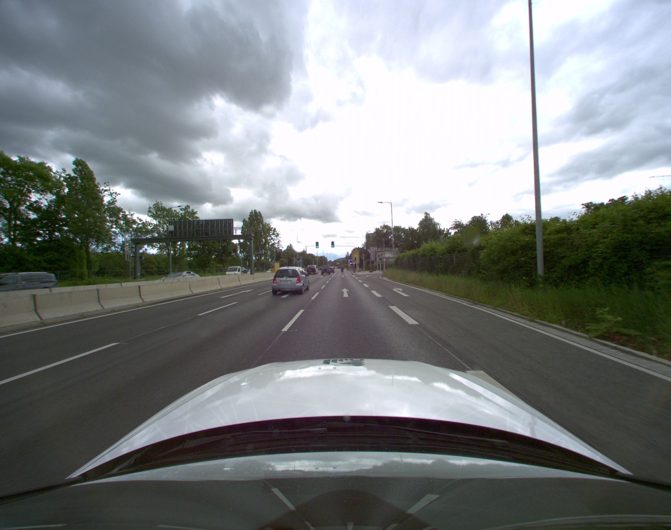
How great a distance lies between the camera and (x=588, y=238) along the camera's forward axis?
748 cm

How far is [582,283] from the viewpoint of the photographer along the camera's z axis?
7639 millimetres

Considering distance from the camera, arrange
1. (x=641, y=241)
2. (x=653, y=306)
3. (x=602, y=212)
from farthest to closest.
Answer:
(x=602, y=212) > (x=641, y=241) > (x=653, y=306)

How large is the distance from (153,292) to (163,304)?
149 cm

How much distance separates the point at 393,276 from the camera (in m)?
29.1

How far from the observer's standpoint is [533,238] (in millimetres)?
9851

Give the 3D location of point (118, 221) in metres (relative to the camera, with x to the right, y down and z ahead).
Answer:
(-30.79, -5.80, 34.80)

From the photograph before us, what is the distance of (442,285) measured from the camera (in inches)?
579

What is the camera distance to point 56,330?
20.6ft

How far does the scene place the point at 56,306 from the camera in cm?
760

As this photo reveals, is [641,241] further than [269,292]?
No

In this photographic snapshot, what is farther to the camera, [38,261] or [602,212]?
[38,261]

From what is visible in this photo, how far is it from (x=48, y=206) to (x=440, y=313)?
46.3 m

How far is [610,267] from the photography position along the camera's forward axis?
6975mm

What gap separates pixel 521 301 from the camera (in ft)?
27.3

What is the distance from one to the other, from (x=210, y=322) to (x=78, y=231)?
1232 inches

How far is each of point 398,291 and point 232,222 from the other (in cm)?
2727

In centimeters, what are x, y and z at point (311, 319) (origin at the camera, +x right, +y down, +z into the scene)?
(-84, 161, 722)

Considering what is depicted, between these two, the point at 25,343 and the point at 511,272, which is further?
the point at 511,272

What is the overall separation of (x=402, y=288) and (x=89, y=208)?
3443 centimetres

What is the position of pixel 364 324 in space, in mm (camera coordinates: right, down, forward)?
(634, 1571, 6570)

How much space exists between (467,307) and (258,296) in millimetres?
9882

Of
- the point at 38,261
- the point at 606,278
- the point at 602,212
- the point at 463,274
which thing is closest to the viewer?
the point at 606,278
